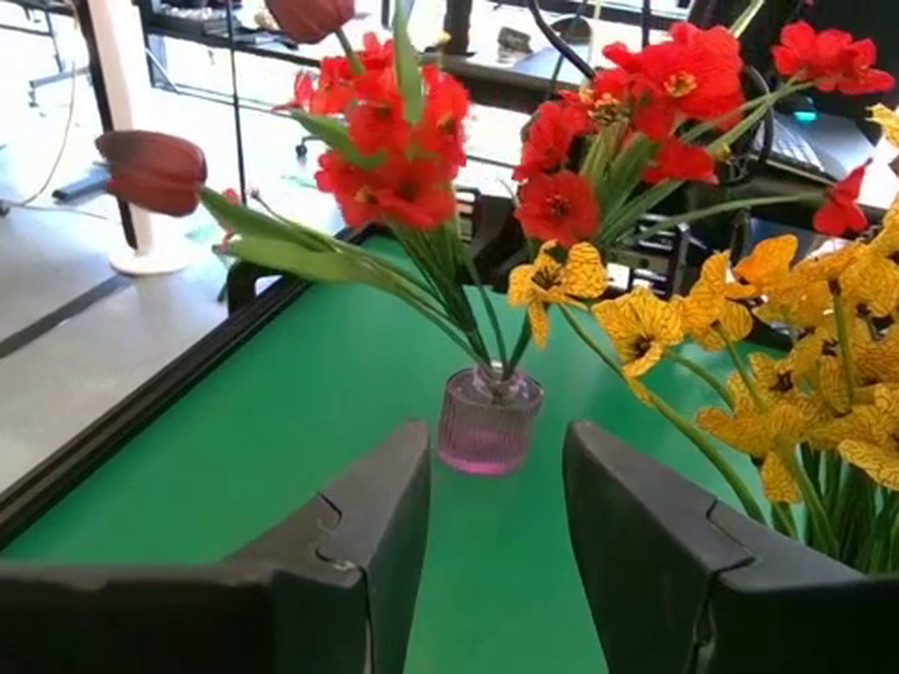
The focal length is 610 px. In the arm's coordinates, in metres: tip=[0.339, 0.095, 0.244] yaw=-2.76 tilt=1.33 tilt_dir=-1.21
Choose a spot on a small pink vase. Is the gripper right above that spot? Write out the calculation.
Small pink vase: at (486, 416)
Where the gripper would land: below the image
Error right in the image ≈ 0.039 m
Error up in the image ≈ 0.230 m
Image right, in the arm's axes = (cos(yaw), sin(yaw)) = (cos(-2.76), sin(-2.76)) = (-0.928, -0.372)
Image up, in the arm's axes = (-sin(yaw), cos(yaw)) = (0.372, -0.928)
Move = error right * image right + error up * image up = 0.039 * (-0.928, -0.372) + 0.230 * (0.372, -0.928) = (0.049, -0.228) m
New position = tip + move = (0.339, 0.095) + (0.049, -0.228) = (0.388, -0.133) m
Distance to move = sqrt(0.049^2 + (-0.228)^2) = 0.233 m
Lined up (within 0.02 m)? 0.233 >= 0.02, so no
